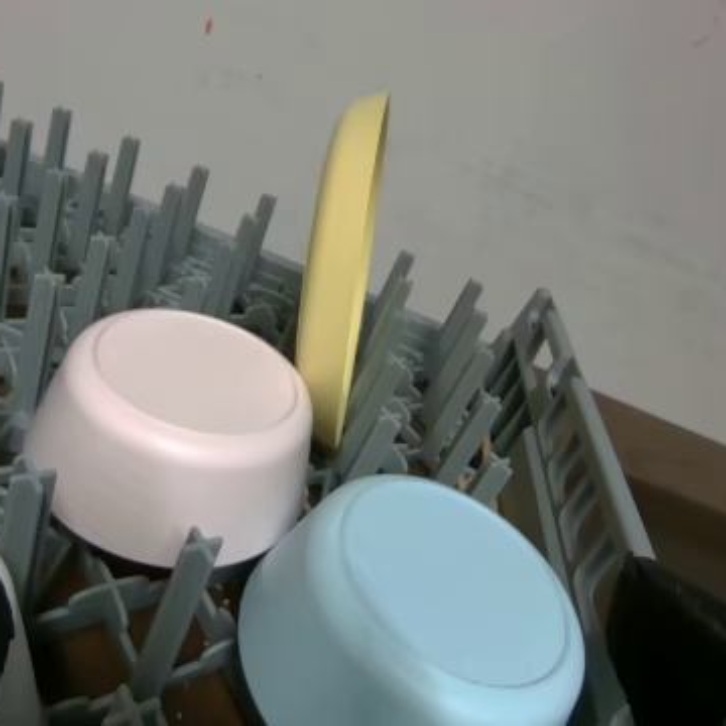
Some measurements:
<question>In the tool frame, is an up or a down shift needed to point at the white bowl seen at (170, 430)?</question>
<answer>down</answer>
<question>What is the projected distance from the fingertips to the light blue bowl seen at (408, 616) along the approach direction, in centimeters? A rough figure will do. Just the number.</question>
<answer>7</answer>
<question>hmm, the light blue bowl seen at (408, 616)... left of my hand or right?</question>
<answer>right</answer>
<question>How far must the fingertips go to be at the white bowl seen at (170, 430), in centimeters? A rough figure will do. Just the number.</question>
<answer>14</answer>
